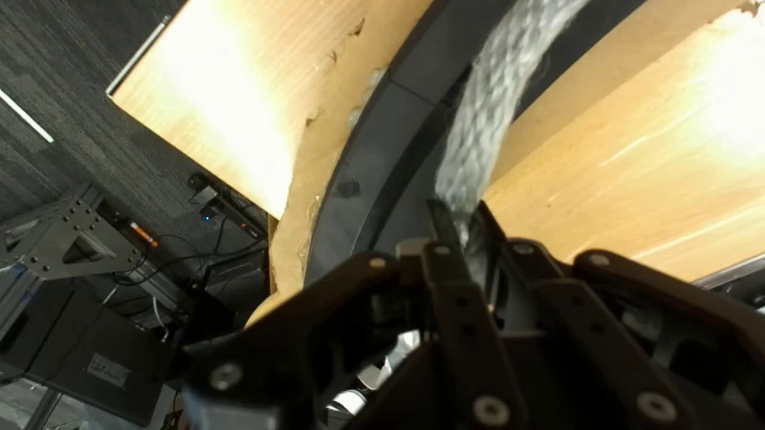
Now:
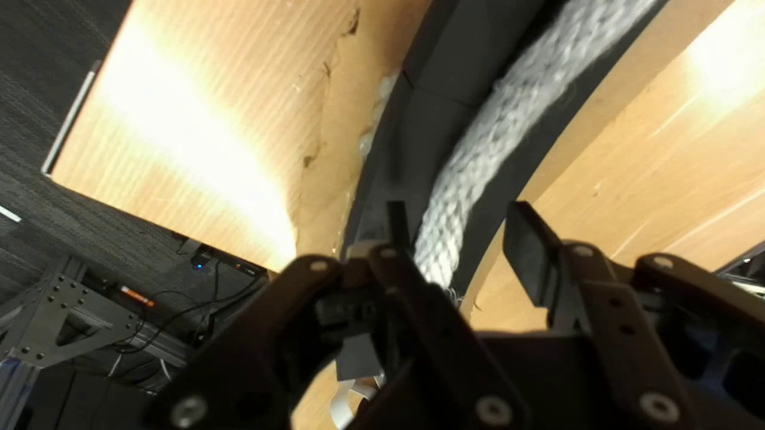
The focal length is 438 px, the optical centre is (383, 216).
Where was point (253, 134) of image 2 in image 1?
[275, 96]
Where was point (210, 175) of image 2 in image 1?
[235, 122]
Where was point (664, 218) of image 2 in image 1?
[606, 239]
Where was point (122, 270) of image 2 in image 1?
[135, 207]
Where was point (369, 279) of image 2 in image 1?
on the gripper
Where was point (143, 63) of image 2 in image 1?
[203, 24]
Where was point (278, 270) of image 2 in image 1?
[277, 214]
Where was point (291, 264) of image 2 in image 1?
moved
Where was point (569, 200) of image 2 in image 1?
[526, 206]
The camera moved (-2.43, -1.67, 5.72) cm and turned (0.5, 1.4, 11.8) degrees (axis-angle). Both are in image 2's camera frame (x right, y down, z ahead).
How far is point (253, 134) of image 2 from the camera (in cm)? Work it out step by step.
Match in image 1: (275, 96)
Lens distortion: small
Corrected for the turn = (275, 96) rotated by (-0.5, -1.4, -11.8) degrees = (242, 125)
Disparity in x = 242 - 253 = -11 px
Pixels from centre = 242 - 383 = -141 px
Depth = (focal length * move right - pixels from centre * move ahead) / disparity = (438 * (-2.43) - (-141) * 5.72) / (-11) = (-1064.34 - (-806.52)) / (-11) = -257.82 / (-11) = 23.4 cm
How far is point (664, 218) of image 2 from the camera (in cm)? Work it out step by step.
Match in image 1: (606, 239)
Lens distortion: small
Corrected for the turn = (606, 239) rotated by (-0.5, -1.4, -11.8) degrees = (593, 198)
Disparity in x = 593 - 664 = -71 px
Pixels from centre = 593 - 383 = 210 px
Depth = (focal length * move right - pixels from centre * move ahead) / disparity = (438 * (-2.43) - 210 * 5.72) / (-71) = (-1064.34 - 1201.2) / (-71) = -2265.54 / (-71) = 31.9 cm
